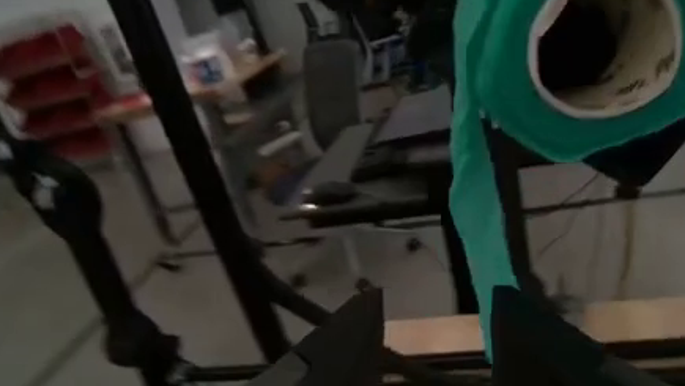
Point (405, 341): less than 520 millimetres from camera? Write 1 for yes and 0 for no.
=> 0
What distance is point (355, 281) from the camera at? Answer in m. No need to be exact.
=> 2.43 metres
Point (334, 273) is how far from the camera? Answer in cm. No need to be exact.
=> 254 centimetres
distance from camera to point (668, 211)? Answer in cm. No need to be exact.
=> 229 centimetres
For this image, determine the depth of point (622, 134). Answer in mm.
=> 105 millimetres
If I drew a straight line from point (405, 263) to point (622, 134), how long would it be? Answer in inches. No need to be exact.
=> 93 inches
